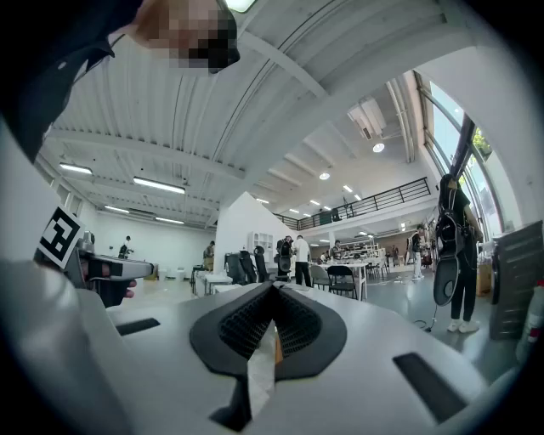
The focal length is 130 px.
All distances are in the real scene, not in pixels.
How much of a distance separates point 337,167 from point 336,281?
6647 millimetres

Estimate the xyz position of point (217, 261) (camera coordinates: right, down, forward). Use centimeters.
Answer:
(-149.2, 112.9, 314.2)

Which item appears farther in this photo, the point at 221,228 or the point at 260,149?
the point at 221,228

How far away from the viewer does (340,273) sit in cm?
186.2

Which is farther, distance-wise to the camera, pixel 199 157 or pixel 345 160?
pixel 345 160

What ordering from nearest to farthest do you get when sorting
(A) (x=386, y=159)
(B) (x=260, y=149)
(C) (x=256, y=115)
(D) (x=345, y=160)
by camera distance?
(C) (x=256, y=115) → (B) (x=260, y=149) → (A) (x=386, y=159) → (D) (x=345, y=160)

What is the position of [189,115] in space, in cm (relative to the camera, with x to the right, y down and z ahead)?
(-107.5, -131.6, 121.6)

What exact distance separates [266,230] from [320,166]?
489.9 centimetres

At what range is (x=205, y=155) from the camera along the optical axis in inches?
76.78

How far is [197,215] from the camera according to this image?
483.2cm

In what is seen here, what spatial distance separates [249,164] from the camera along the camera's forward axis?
2237 mm

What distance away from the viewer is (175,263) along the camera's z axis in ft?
15.971

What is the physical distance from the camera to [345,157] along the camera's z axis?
5.991 metres

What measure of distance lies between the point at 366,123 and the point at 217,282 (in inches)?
260.25

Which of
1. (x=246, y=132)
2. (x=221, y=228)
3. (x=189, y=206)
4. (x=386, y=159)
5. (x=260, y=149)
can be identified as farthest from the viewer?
(x=386, y=159)

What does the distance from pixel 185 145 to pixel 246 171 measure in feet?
3.788

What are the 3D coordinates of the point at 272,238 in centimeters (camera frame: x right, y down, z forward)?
(-5.8, 80.4, 515.1)

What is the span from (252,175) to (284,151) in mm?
794

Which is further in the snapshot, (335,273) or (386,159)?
(386,159)

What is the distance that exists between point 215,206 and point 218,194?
0.633m

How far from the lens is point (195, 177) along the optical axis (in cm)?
251.8

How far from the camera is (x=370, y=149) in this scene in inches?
200.99

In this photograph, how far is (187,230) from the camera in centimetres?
547.9
